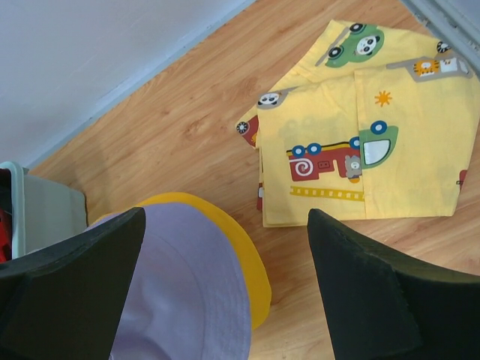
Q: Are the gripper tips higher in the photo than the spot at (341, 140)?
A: No.
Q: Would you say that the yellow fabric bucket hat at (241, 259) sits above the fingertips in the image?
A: No.
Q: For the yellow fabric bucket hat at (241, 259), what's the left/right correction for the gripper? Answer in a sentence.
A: The left/right gap between the gripper fingers and the yellow fabric bucket hat at (241, 259) measures 1.1 cm right.
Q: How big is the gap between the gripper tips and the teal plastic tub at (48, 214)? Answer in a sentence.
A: Measured at the fingertips, my distance to the teal plastic tub at (48, 214) is 43.7 cm.
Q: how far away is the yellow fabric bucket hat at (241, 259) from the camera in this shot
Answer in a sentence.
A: The depth of the yellow fabric bucket hat at (241, 259) is 30.7 cm.
